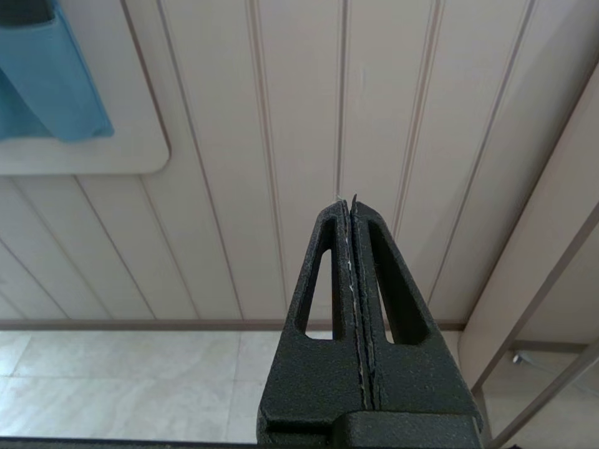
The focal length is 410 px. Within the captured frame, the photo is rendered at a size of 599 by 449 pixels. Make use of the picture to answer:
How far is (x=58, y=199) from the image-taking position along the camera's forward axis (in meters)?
0.818

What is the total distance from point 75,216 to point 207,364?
49.5 cm

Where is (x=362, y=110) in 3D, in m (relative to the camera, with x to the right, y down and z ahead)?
(0.099, -0.181, 0.650)

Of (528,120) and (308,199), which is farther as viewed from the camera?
(308,199)

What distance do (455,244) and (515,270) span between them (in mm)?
130

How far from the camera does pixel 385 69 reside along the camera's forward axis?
59.9 centimetres

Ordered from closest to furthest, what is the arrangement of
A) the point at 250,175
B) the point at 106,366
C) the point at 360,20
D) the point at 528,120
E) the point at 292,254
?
1. the point at 360,20
2. the point at 528,120
3. the point at 250,175
4. the point at 292,254
5. the point at 106,366

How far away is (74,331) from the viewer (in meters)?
1.172

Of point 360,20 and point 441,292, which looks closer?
point 360,20

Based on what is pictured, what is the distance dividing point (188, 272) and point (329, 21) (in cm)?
64.6

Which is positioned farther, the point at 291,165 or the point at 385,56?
the point at 291,165

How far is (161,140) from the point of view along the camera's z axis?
2.258 feet

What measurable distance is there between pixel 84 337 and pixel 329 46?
1026mm

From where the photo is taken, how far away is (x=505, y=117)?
0.647 m

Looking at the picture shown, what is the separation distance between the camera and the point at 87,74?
60.4 cm

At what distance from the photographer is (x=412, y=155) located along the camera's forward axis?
2.330ft

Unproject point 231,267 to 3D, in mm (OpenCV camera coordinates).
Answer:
(-158, 100, 961)

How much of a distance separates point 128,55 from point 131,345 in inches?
31.95

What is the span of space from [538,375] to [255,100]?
0.964 m

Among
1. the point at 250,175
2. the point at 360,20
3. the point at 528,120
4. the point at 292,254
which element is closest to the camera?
the point at 360,20

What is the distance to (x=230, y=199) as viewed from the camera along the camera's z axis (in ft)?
2.638

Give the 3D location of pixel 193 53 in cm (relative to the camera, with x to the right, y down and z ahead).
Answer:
(-15.0, -24.3, 59.5)

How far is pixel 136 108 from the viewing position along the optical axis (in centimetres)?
64.8
